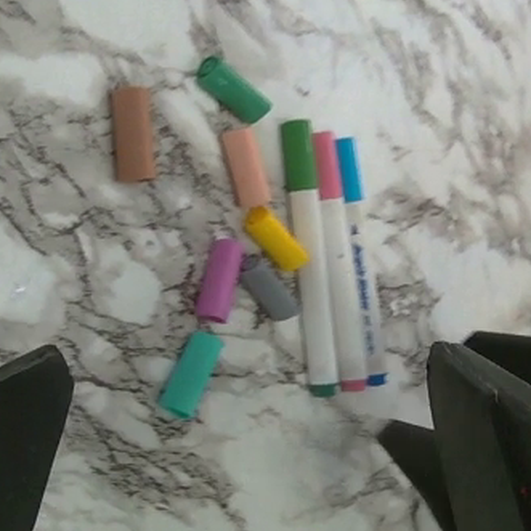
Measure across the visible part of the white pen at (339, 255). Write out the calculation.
Actual size ~ 12.0 cm
Endpoints: (326, 133), (355, 391)
Size in the image = sqrt((355 - 326)**2 + (391 - 133)**2) = 260 px
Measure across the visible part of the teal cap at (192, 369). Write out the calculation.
Actual size ~ 3.1 cm
Endpoints: (173, 414), (208, 333)
Size in the image = sqrt((208 - 173)**2 + (414 - 333)**2) = 88 px
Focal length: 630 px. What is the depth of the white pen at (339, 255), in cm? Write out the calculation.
Distance from the camera = focal length * actual size / size in the image = 630 * 12.0 / 260 = 29.1 cm
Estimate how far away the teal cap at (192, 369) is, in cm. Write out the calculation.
Distance from the camera = focal length * actual size / size in the image = 630 * 3.1 / 88 = 22.2 cm
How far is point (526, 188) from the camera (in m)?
0.501
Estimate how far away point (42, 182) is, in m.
0.188
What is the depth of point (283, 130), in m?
0.270
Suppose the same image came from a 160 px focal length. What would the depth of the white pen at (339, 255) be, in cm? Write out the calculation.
Distance from the camera = focal length * actual size / size in the image = 160 * 12.0 / 260 = 7.4 cm
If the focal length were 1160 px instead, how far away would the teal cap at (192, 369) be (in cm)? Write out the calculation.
Distance from the camera = focal length * actual size / size in the image = 1160 * 3.1 / 88 = 40.9 cm
